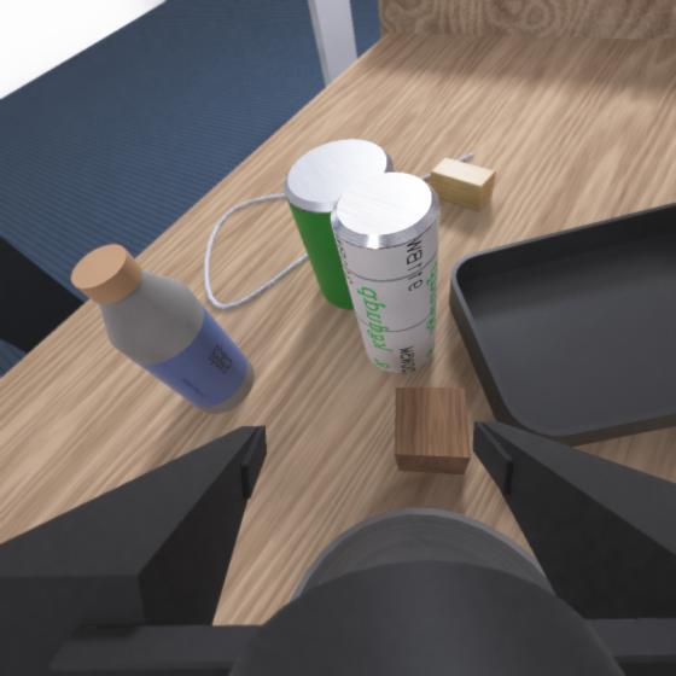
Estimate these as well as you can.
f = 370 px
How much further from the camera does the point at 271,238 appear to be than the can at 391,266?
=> by 21 centimeters
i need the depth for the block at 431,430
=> Roughly 21 centimeters.
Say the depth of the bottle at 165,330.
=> 21 centimeters or so.
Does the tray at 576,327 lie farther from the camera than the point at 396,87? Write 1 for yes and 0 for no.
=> 0
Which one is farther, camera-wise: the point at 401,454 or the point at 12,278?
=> The point at 12,278, by depth.
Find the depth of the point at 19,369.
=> Roughly 36 centimeters.
